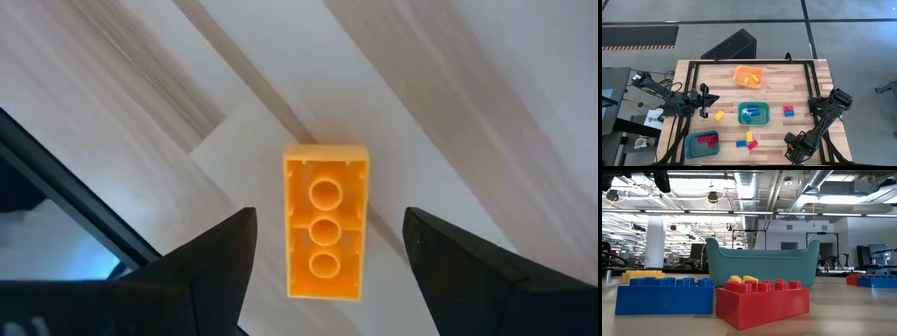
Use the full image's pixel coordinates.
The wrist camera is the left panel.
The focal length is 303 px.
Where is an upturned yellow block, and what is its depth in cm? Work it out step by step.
Location: (324, 234)
Edge pixels: (286, 222), (364, 222)
Apparent span = 364 − 286 = 78 px
Real span ≈ 2.9 cm
Depth = focal length × real span ÷ apparent span = 303 × 2.9 ÷ 78 = 11.3 cm
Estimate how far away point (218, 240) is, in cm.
7.8
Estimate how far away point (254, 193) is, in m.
0.142
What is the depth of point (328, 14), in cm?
11.4
